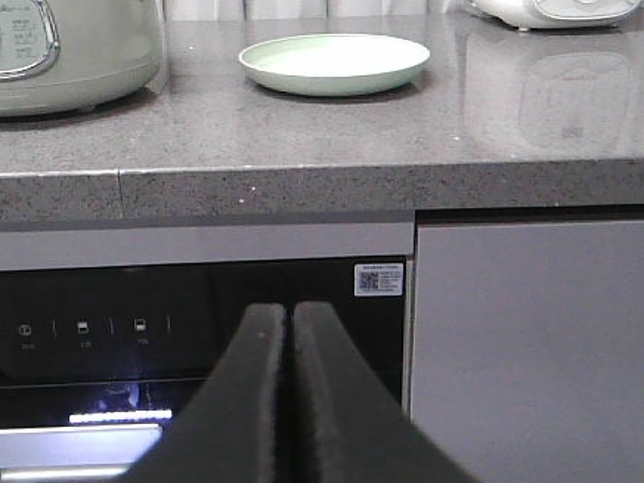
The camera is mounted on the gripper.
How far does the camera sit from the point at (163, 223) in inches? 22.7 inches
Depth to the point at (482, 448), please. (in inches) 27.5 inches
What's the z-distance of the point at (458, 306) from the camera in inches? 24.7 inches
